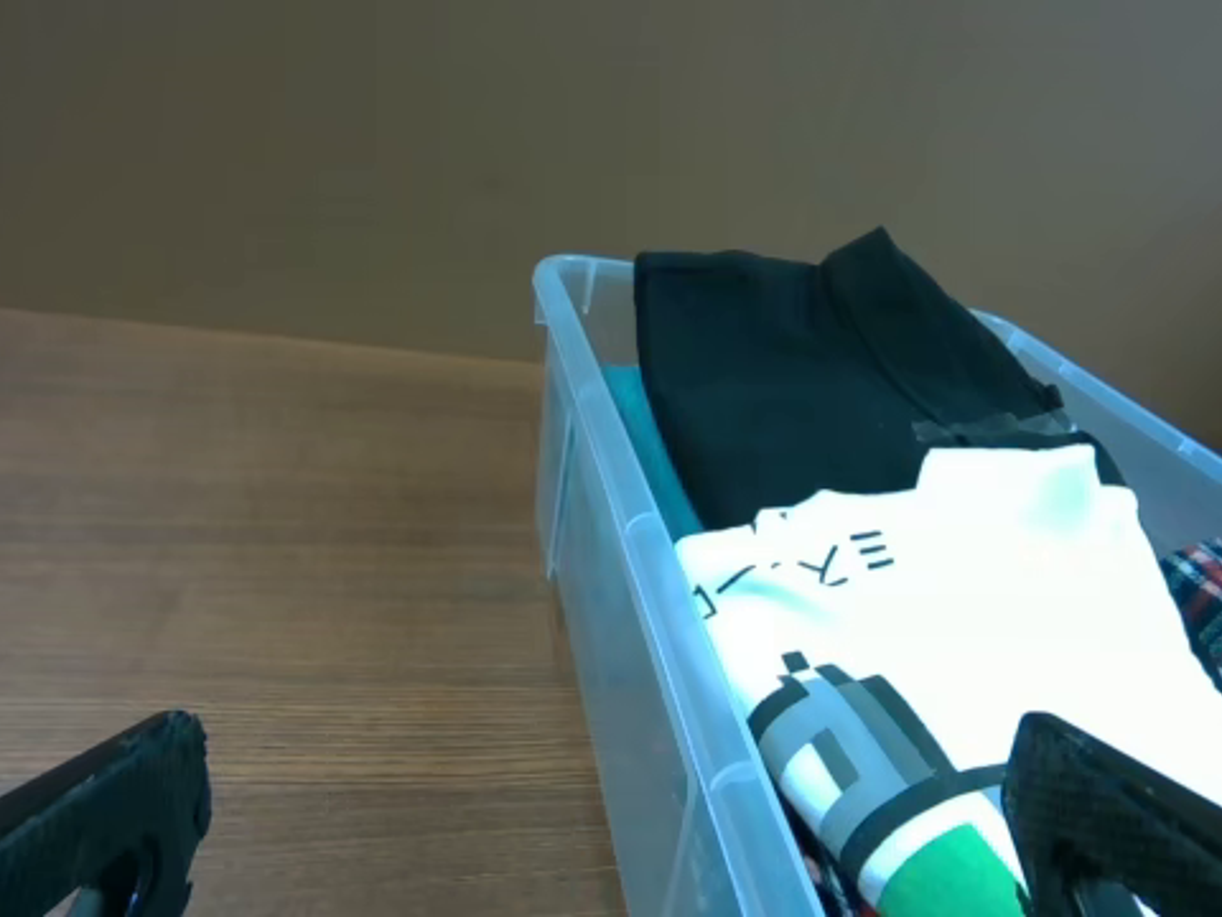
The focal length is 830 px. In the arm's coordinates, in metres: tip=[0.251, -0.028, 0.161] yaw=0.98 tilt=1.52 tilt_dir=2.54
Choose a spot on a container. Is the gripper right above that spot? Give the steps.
Container: at (698, 811)
Going straight down, the gripper lands: below the picture
Error right in the picture: about 0.027 m
Error up in the picture: about 0.036 m
Picture right, in the arm's axes = (cos(yaw), sin(yaw)) = (cos(0.98), sin(0.98)) = (0.557, 0.830)
Picture up, in the arm's axes = (-sin(yaw), cos(yaw)) = (-0.830, 0.557)
Move = error right * picture right + error up * picture up = 0.027 * (0.557, 0.830) + 0.036 * (-0.830, 0.557) = (-0.015, 0.042) m
Goal = tip + move = (0.251, -0.028) + (-0.015, 0.042) = (0.236, 0.014) m
Length of the move = sqrt((-0.015)^2 + 0.042^2) = 0.045 m
Lined up (within 0.02 m)? 0.045 >= 0.02, so no
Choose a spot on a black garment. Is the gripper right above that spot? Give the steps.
Black garment: at (818, 365)
Going straight down, the gripper lands: below the picture
Error right in the picture: about 0.102 m
Error up in the picture: about 0.274 m
Picture right, in the arm's axes = (cos(yaw), sin(yaw)) = (cos(0.98), sin(0.98)) = (0.557, 0.830)
Picture up, in the arm's axes = (-sin(yaw), cos(yaw)) = (-0.830, 0.557)
Move = error right * picture right + error up * picture up = 0.102 * (0.557, 0.830) + 0.274 * (-0.830, 0.557) = (-0.171, 0.237) m
Goal = tip + move = (0.251, -0.028) + (-0.171, 0.237) = (0.080, 0.209) m
Length of the move = sqrt((-0.171)^2 + 0.237^2) = 0.292 m
Lined up (within 0.02 m)? 0.292 >= 0.02, so no
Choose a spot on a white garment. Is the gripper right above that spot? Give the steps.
White garment: at (1004, 610)
Going straight down, the gripper lands: below the picture
Error right in the picture: about 0.127 m
Error up in the picture: about 0.121 m
Picture right, in the arm's axes = (cos(yaw), sin(yaw)) = (cos(0.98), sin(0.98)) = (0.557, 0.830)
Picture up, in the arm's axes = (-sin(yaw), cos(yaw)) = (-0.830, 0.557)
Move = error right * picture right + error up * picture up = 0.127 * (0.557, 0.830) + 0.121 * (-0.830, 0.557) = (-0.030, 0.173) m
Goal = tip + move = (0.251, -0.028) + (-0.030, 0.173) = (0.221, 0.145) m
Length of the move = sqrt((-0.030)^2 + 0.173^2) = 0.176 m
Lined up (within 0.02 m)? 0.176 >= 0.02, so no
